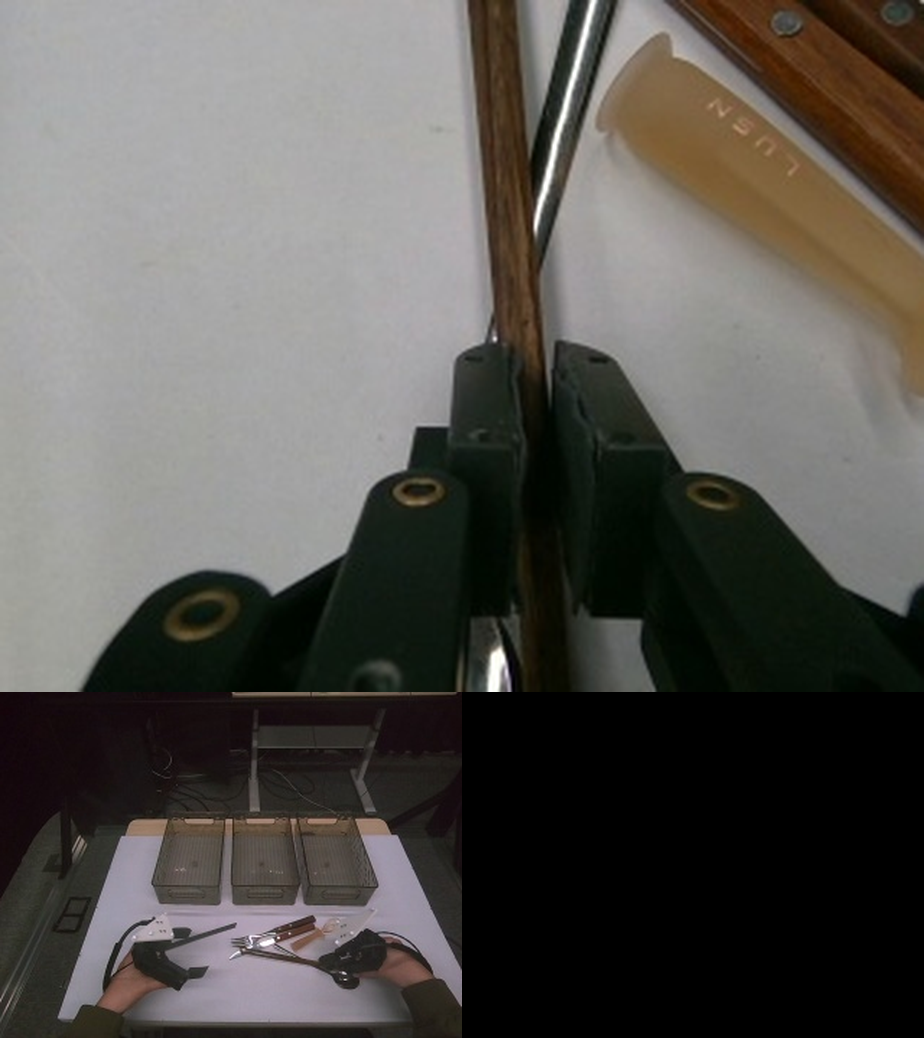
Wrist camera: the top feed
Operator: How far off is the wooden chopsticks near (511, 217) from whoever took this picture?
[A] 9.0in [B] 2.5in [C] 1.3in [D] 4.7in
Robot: D
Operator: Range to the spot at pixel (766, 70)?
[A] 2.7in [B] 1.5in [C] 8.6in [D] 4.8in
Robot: D
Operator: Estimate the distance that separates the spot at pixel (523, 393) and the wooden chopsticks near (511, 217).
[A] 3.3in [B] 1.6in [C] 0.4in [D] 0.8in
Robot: B
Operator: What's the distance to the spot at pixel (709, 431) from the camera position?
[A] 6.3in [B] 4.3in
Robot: B
